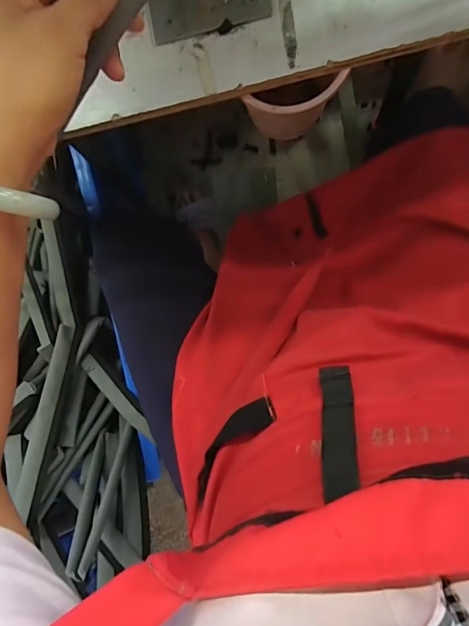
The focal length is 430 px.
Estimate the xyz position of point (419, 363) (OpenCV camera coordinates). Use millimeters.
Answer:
(150, 41, 356)

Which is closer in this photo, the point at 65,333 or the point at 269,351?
the point at 269,351

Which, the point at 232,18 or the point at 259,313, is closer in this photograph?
the point at 232,18

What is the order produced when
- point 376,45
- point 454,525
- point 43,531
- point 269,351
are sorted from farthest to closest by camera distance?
point 43,531, point 269,351, point 376,45, point 454,525

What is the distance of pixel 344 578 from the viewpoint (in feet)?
0.66

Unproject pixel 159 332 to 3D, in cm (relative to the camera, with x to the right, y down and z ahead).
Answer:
(-9.3, 2.4, 52.6)

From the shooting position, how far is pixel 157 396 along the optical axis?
50.6 centimetres

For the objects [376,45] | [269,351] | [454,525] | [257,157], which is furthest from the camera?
[257,157]

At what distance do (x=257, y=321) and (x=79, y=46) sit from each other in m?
0.30

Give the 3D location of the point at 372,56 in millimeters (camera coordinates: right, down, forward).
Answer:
(101, -189, 321)

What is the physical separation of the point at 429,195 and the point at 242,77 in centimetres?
24.4

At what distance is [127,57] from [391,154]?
0.30m

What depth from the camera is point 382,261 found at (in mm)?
484

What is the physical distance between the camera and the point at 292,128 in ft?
3.19

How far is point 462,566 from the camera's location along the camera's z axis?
0.625 feet

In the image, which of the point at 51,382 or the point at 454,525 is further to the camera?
the point at 51,382

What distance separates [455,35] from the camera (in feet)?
1.03

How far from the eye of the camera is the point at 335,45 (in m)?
0.32

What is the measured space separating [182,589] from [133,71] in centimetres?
35.8

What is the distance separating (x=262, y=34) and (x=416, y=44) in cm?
11.3

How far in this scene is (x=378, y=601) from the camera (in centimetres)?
21.2

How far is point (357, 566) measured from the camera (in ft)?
0.66

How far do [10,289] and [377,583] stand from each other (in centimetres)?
25.6
